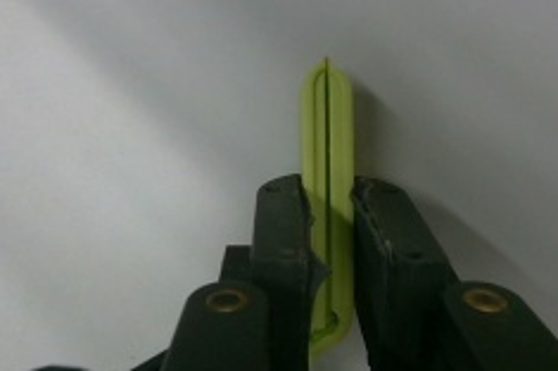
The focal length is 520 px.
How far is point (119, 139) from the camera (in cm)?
12.3
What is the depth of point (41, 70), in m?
0.126
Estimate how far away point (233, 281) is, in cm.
7.5
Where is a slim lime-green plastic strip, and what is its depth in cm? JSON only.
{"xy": [328, 122], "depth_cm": 9.0}
